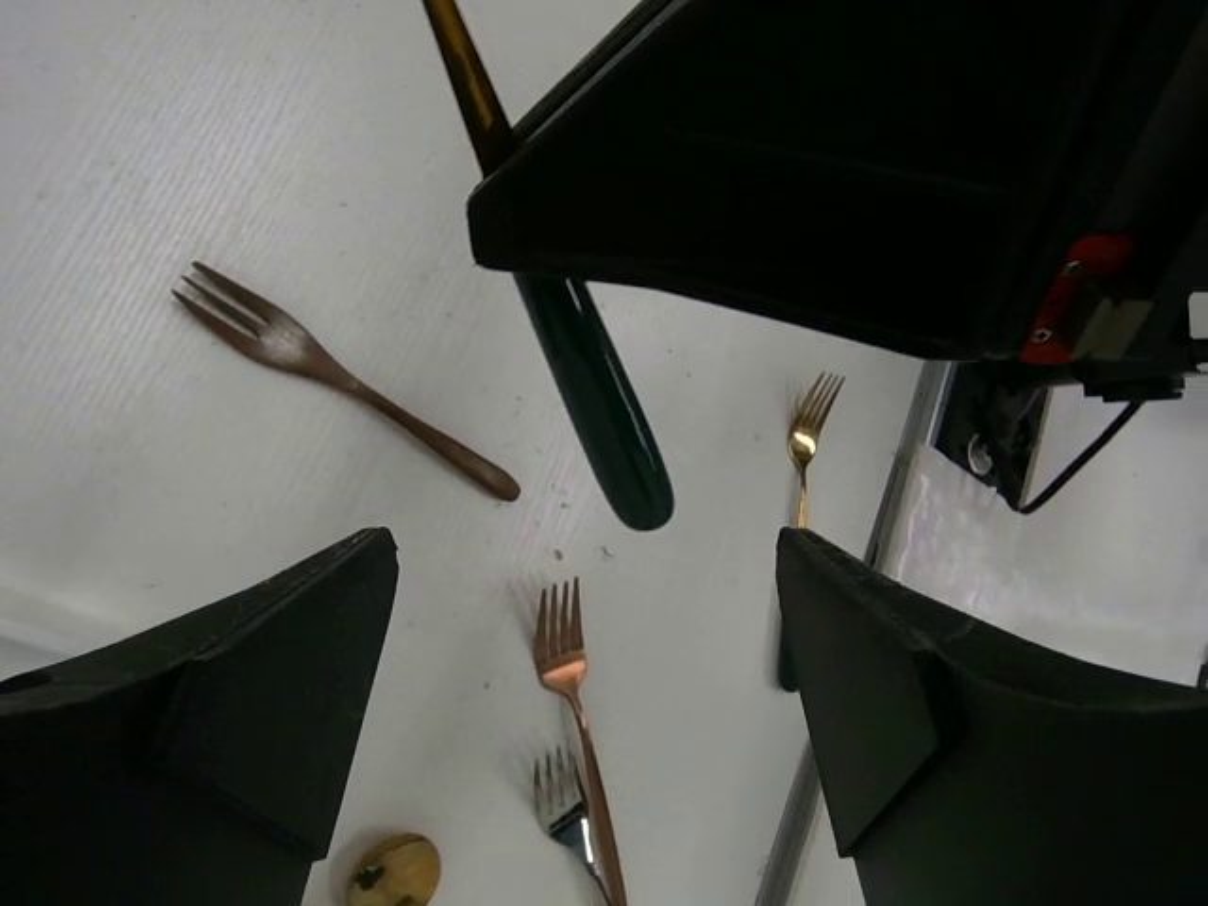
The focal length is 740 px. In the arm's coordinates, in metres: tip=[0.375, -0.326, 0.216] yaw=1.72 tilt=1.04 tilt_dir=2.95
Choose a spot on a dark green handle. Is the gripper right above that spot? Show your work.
Dark green handle: at (576, 344)
Spot straight below the gripper: (374, 526)
Offset right in the image ≈ -0.004 m
Offset up in the image ≈ 0.039 m
Image right, in the arm's axes = (cos(yaw), sin(yaw)) = (cos(1.72), sin(1.72)) = (-0.149, 0.989)
Image up, in the arm's axes = (-sin(yaw), cos(yaw)) = (-0.989, -0.149)
Move = offset right · image right + offset up · image up = -0.004 · (-0.149, 0.989) + 0.039 · (-0.989, -0.149) = (-0.038, -0.010) m
Target = tip + move = (0.375, -0.326) + (-0.038, -0.010) = (0.337, -0.336) m
Distance to move = √((-0.038)² + (-0.010)²) = 0.039 m
Lined up (within 0.02 m)? 0.039 ≥ 0.02, so no
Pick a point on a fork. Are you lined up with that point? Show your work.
Fork: at (253, 325)
Spot straight below the gripper: (374, 526)
Offset right in the image ≈ -0.050 m
Offset up in the image ≈ 0.082 m
Image right, in the arm's axes = (cos(yaw), sin(yaw)) = (cos(1.72), sin(1.72)) = (-0.149, 0.989)
Image up, in the arm's axes = (-sin(yaw), cos(yaw)) = (-0.989, -0.149)
Move = offset right · image right + offset up · image up = -0.050 · (-0.149, 0.989) + 0.082 · (-0.989, -0.149) = (-0.074, -0.062) m
Target = tip + move = (0.375, -0.326) + (-0.074, -0.062) = (0.301, -0.388) m
Distance to move = √((-0.074)² + (-0.062)²) = 0.097 m
Lined up (within 0.02 m)? 0.097 ≥ 0.02, so no
